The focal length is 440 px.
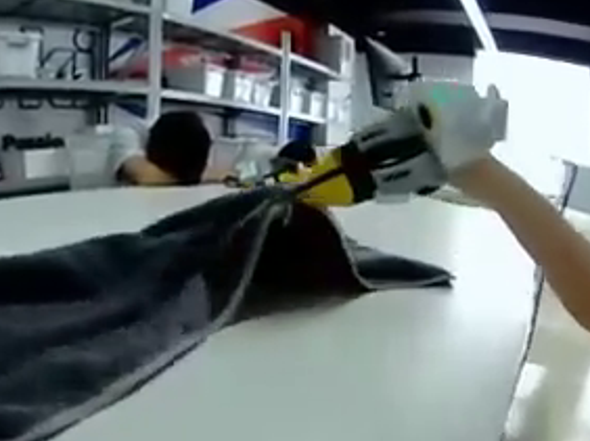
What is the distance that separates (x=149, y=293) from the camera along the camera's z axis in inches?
13.88

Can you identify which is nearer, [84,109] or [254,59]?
[84,109]

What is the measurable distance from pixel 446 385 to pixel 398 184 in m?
0.185

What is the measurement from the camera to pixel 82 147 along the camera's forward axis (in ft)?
7.097

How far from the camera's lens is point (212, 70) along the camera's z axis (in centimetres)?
361.2

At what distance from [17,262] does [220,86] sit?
3654 mm

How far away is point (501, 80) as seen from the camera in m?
5.600

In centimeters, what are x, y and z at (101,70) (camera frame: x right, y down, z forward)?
(-135.4, -116.9, 293.0)

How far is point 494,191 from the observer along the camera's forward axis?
15.98 inches

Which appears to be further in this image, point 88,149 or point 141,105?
point 141,105

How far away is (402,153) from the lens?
1.350 ft

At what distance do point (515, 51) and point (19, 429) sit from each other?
21.485 feet

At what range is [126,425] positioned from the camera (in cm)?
20.9

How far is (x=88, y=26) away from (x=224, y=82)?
1353mm

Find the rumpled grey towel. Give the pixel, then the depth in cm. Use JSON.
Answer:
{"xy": [88, 322], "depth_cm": 29.6}

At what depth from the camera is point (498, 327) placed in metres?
0.446

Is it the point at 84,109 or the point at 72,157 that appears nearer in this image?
the point at 72,157

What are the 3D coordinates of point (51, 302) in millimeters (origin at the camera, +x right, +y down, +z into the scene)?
(-210, 67, 338)
